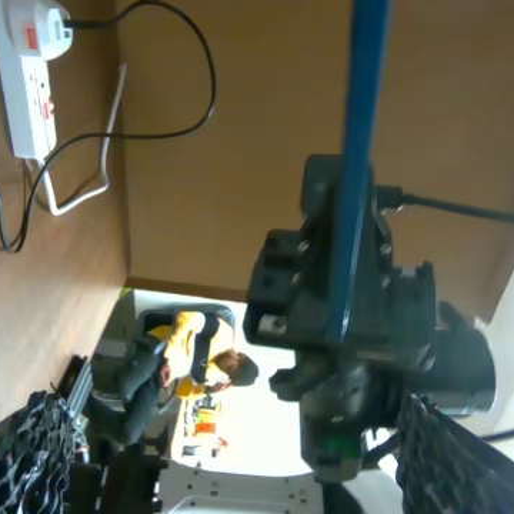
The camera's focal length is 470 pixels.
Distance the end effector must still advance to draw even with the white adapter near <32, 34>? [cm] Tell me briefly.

Looks like 38.1cm.

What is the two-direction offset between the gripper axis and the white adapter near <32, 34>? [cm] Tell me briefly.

It's 18.7cm left and 7.0cm up in the gripper's frame.

